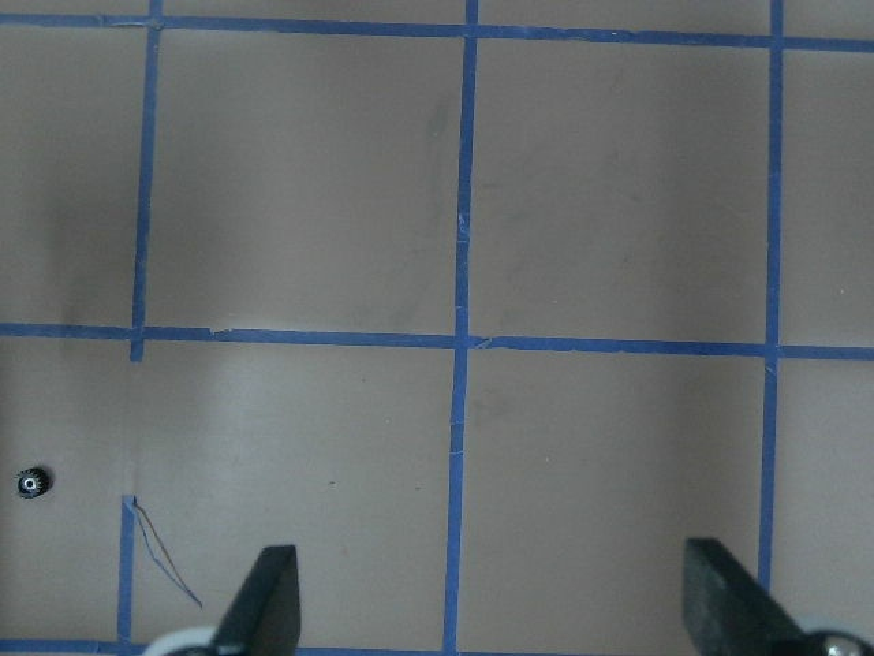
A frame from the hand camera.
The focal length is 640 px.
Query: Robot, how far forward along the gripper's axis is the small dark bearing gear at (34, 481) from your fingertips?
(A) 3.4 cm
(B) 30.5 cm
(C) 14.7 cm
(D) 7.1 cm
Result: (B) 30.5 cm
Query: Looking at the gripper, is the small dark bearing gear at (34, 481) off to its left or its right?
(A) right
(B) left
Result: (B) left
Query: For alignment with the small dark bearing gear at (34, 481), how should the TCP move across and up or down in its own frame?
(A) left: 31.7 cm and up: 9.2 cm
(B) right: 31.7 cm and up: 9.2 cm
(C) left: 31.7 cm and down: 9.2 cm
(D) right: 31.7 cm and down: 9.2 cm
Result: (C) left: 31.7 cm and down: 9.2 cm
